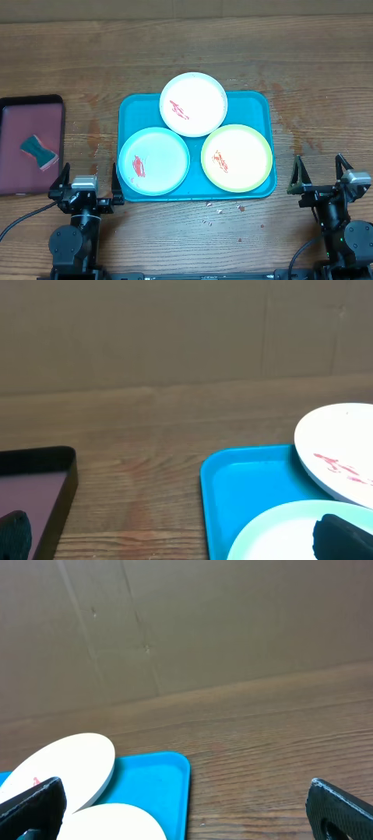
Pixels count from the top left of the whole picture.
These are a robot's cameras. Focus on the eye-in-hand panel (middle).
* **the tray seen at <246, 485> depth value:** 341 mm
* **camera-to-point <244, 350> distance:** 593 mm
* **closer to camera (point <274, 500> vs point <260, 314>):** Point <274, 500>
* **depth gap point <106, 384> vs point <325, 445>:** 245 mm
* **point <265, 314> camera depth:** 561 mm
